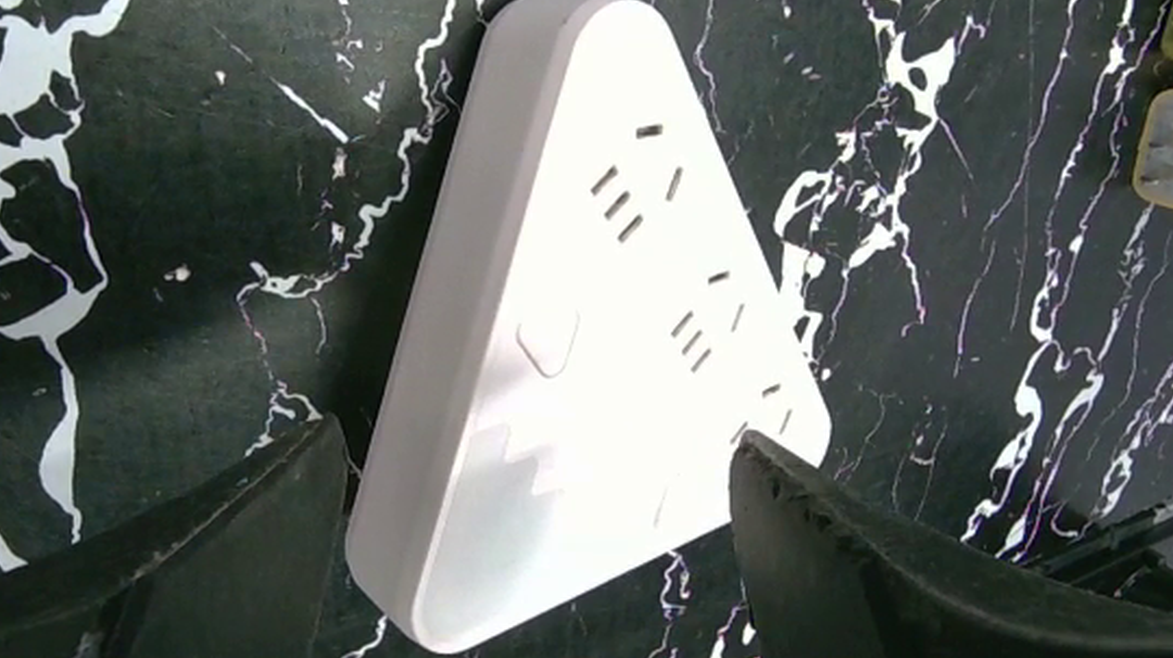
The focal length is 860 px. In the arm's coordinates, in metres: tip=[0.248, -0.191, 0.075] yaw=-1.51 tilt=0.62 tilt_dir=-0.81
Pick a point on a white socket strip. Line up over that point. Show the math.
White socket strip: at (598, 337)
Going straight down, the gripper lands at: (491, 395)
Gap right in the image: about 0.026 m
Gap up in the image: about 0.004 m
Image right, in the arm's axes = (cos(yaw), sin(yaw)) = (cos(-1.51), sin(-1.51)) = (0.061, -0.998)
Image up, in the arm's axes = (-sin(yaw), cos(yaw)) = (0.998, 0.061)
Move = gap right * image right + gap up * image up = 0.026 * (0.061, -0.998) + 0.004 * (0.998, 0.061) = (0.006, -0.026) m
Goal = tip + move = (0.248, -0.191) + (0.006, -0.026) = (0.254, -0.217) m
Length of the move = sqrt(0.006^2 + (-0.026)^2) = 0.027 m
Lined up before moving (within 0.02 m)? 0.027 >= 0.02, so no
